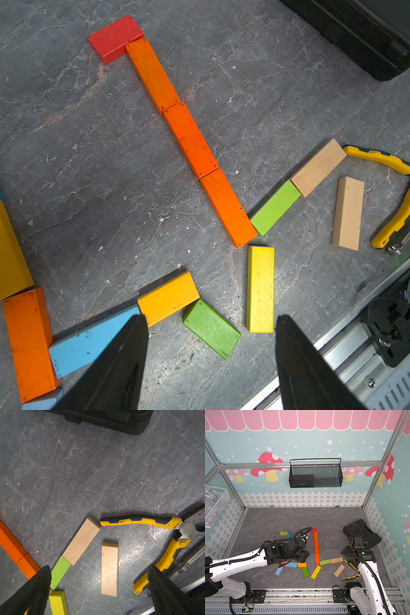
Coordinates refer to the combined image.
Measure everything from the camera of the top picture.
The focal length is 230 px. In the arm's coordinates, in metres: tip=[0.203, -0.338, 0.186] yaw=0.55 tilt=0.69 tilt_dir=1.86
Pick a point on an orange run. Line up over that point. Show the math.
Orange run: pixel (191, 142)
Where the gripper would land: (179, 278)
Error right in the image ≈ 0.011 m
Error up in the image ≈ 0.147 m
Image right, in the arm's axes = (cos(yaw), sin(yaw)) = (cos(0.55), sin(0.55)) = (0.853, 0.523)
Image up, in the arm's axes = (-sin(yaw), cos(yaw)) = (-0.523, 0.853)
Move = error right * image right + error up * image up = 0.011 * (0.853, 0.523) + 0.147 * (-0.523, 0.853) = (-0.067, 0.131) m
New position = tip + move = (0.203, -0.338) + (-0.067, 0.131) = (0.136, -0.207) m
Distance to move = sqrt((-0.067)^2 + 0.131^2) = 0.147 m
Lined up already (within 0.02 m)? 0.147 >= 0.02, so no
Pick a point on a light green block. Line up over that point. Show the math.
Light green block: pixel (275, 207)
Where the gripper would land: (179, 278)
Error right in the image ≈ 0.116 m
Error up in the image ≈ 0.077 m
Image right, in the arm's axes = (cos(yaw), sin(yaw)) = (cos(0.55), sin(0.55)) = (0.853, 0.523)
Image up, in the arm's axes = (-sin(yaw), cos(yaw)) = (-0.523, 0.853)
Move = error right * image right + error up * image up = 0.116 * (0.853, 0.523) + 0.077 * (-0.523, 0.853) = (0.059, 0.126) m
New position = tip + move = (0.203, -0.338) + (0.059, 0.126) = (0.262, -0.212) m
Distance to move = sqrt(0.059^2 + 0.126^2) = 0.139 m
Lined up already (within 0.02 m)? 0.139 >= 0.02, so no
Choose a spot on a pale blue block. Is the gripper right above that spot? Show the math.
Pale blue block: pixel (95, 343)
Where the gripper would land: (179, 278)
Error right in the image ≈ -0.081 m
Error up in the image ≈ -0.056 m
Image right, in the arm's axes = (cos(yaw), sin(yaw)) = (cos(0.55), sin(0.55)) = (0.853, 0.523)
Image up, in the arm's axes = (-sin(yaw), cos(yaw)) = (-0.523, 0.853)
Move = error right * image right + error up * image up = -0.081 * (0.853, 0.523) + (-0.056) * (-0.523, 0.853) = (-0.040, -0.090) m
New position = tip + move = (0.203, -0.338) + (-0.040, -0.090) = (0.163, -0.428) m
Distance to move = sqrt((-0.040)^2 + (-0.090)^2) = 0.098 m
Lined up (within 0.02 m)? 0.098 >= 0.02, so no
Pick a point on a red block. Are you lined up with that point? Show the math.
Red block: pixel (114, 39)
Where the gripper would land: (179, 278)
Error right in the image ≈ -0.085 m
Error up in the image ≈ 0.262 m
Image right, in the arm's axes = (cos(yaw), sin(yaw)) = (cos(0.55), sin(0.55)) = (0.853, 0.523)
Image up, in the arm's axes = (-sin(yaw), cos(yaw)) = (-0.523, 0.853)
Move = error right * image right + error up * image up = -0.085 * (0.853, 0.523) + 0.262 * (-0.523, 0.853) = (-0.210, 0.179) m
New position = tip + move = (0.203, -0.338) + (-0.210, 0.179) = (-0.007, -0.159) m
Distance to move = sqrt((-0.210)^2 + 0.179^2) = 0.276 m
Lined up (within 0.02 m)? 0.276 >= 0.02, so no
